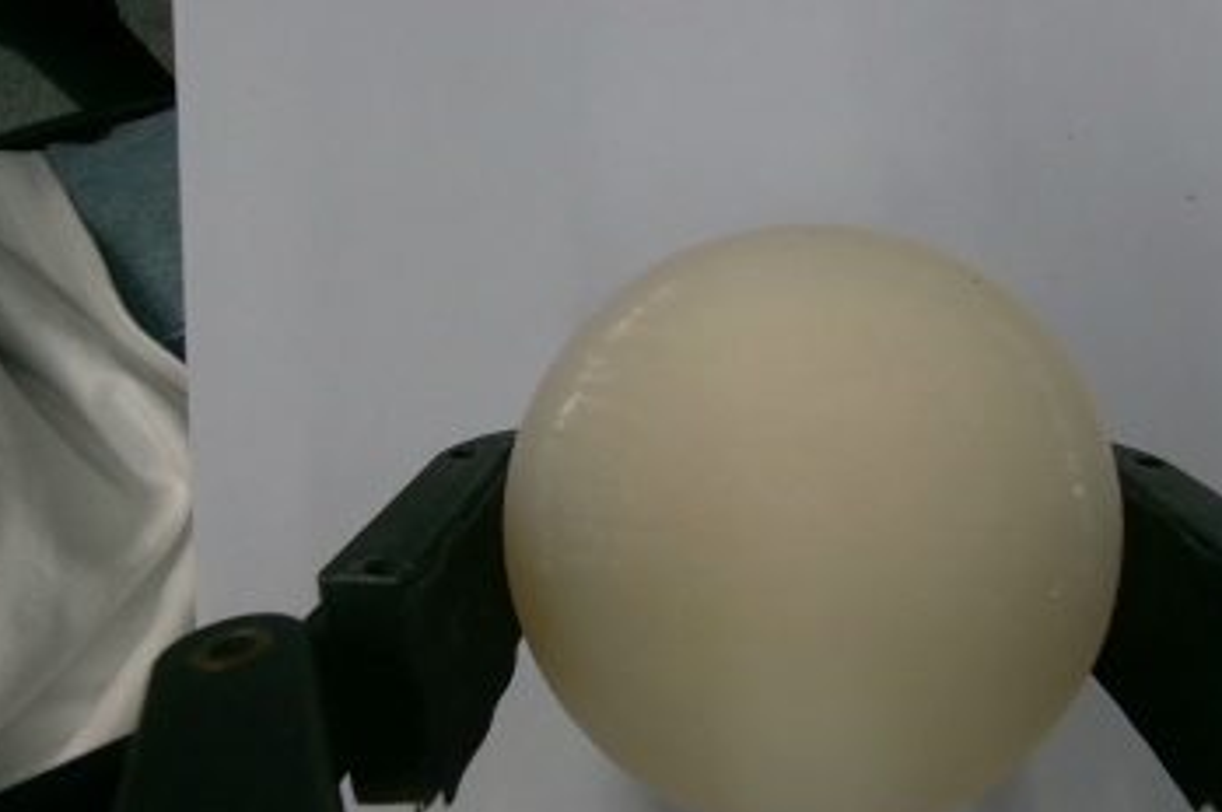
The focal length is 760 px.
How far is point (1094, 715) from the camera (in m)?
0.12
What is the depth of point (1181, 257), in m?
0.12
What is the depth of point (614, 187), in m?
0.13
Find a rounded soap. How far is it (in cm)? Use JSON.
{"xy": [814, 491], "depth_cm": 7.2}
